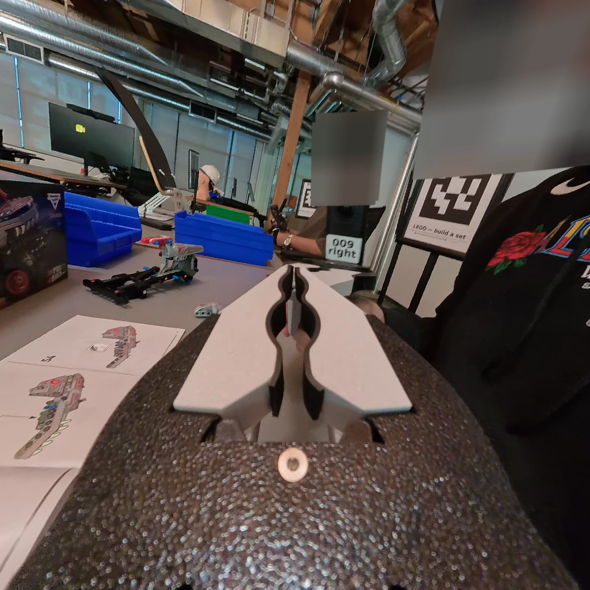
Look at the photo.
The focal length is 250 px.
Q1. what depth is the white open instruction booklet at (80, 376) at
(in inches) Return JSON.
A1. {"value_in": 8.7}

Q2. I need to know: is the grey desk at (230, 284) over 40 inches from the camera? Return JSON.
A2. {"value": false}

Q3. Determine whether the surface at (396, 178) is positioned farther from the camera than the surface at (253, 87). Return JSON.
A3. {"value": false}

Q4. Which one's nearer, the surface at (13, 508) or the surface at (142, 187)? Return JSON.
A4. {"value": "surface at (13, 508)"}

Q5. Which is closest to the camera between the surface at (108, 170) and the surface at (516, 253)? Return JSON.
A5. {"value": "surface at (516, 253)"}

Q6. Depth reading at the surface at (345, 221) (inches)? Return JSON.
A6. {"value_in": 10.6}

